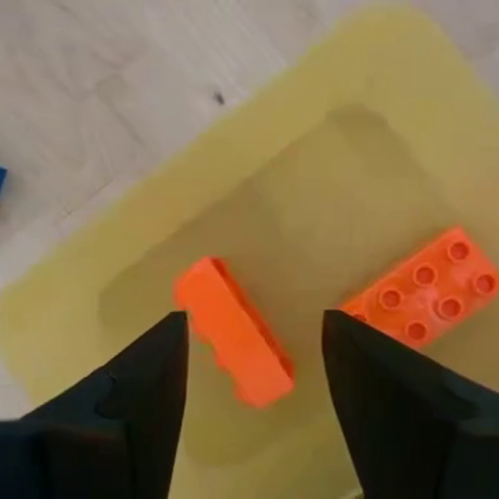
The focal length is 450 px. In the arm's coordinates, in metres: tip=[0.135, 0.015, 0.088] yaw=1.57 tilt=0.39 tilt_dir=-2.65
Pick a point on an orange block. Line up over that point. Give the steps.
Orange block: pixel (234, 330)
Going straight down, the gripper lands at: (276, 289)
Offset right in the image ≈ -0.015 m
Offset up in the image ≈ -0.014 m
Image right, in the arm's axes = (cos(yaw), sin(yaw)) = (cos(1.57), sin(1.57)) = (0.001, 1.000)
Image up, in the arm's axes = (-sin(yaw), cos(yaw)) = (-1.000, 0.001)
Move = offset right · image right + offset up · image up = -0.015 · (0.001, 1.000) + (-0.014) · (-1.000, 0.001) = (0.014, -0.015) m
New position = tip + move = (0.135, 0.015) + (0.014, -0.015) = (0.149, 0.000) m
Length of the move = √(0.014² + (-0.015)²) = 0.021 m
Lined up before moving (within 0.02 m)? 0.021 ≥ 0.02, so no
